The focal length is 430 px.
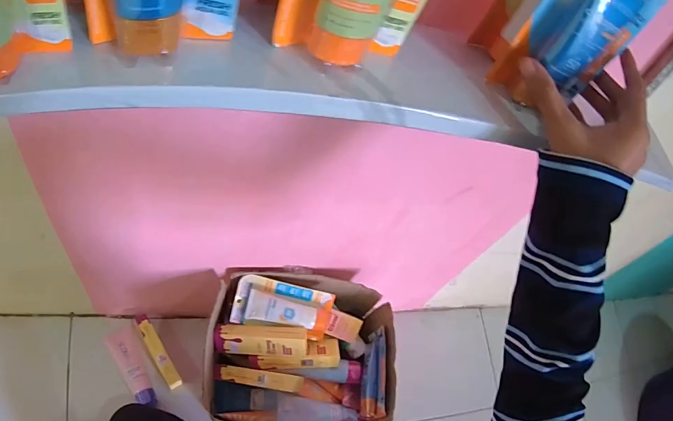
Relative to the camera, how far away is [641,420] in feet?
2.999

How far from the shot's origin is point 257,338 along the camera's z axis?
620 mm

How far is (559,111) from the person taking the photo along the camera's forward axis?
0.235 m

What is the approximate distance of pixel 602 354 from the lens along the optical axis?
41.20 inches

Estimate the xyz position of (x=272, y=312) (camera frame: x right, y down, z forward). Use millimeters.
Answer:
(-95, 154, 627)

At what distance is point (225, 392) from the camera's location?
0.660 m

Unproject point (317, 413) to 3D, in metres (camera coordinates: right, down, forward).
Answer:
(-0.025, 0.310, 0.605)

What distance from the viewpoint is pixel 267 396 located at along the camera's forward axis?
2.108ft

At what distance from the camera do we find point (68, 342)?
0.659m

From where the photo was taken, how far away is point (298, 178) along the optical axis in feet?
1.533

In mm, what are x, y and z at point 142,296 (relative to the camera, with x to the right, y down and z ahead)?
(-338, 144, 679)

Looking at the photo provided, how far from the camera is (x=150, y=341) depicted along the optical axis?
0.677m
